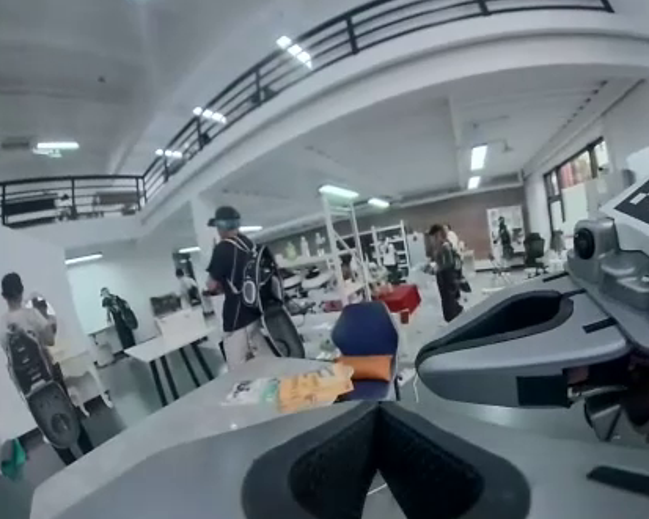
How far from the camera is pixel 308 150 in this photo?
3.19m

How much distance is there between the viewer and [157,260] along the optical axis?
18.013 feet

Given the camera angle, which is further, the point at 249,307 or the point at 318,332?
the point at 318,332

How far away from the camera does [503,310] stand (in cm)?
12.1

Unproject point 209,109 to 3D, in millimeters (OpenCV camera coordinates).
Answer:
(-1795, -2259, 3280)

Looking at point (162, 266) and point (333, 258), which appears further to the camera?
point (162, 266)

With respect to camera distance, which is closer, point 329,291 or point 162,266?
point 329,291

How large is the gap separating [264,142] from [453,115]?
2029 millimetres

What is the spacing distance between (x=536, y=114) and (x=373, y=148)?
7.915ft

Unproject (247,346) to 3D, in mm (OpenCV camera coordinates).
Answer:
(-580, 624, 1672)

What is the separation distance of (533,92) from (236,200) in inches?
197.07

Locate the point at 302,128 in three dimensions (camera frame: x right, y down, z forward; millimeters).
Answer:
(-247, -1277, 2223)

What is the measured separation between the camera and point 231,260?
1674 mm

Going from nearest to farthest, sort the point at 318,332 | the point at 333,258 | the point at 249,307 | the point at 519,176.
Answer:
the point at 249,307, the point at 333,258, the point at 318,332, the point at 519,176

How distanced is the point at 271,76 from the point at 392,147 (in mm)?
1909

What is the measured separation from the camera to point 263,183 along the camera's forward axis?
14.246ft

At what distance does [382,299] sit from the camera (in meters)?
2.88

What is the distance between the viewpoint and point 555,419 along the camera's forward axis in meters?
0.78

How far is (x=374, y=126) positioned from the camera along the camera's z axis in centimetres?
266.0

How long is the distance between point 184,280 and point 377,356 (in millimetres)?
5572

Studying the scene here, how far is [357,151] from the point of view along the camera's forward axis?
3404 millimetres

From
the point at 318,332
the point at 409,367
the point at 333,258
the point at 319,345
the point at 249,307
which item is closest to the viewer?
the point at 249,307

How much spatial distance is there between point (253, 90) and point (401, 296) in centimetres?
334.6
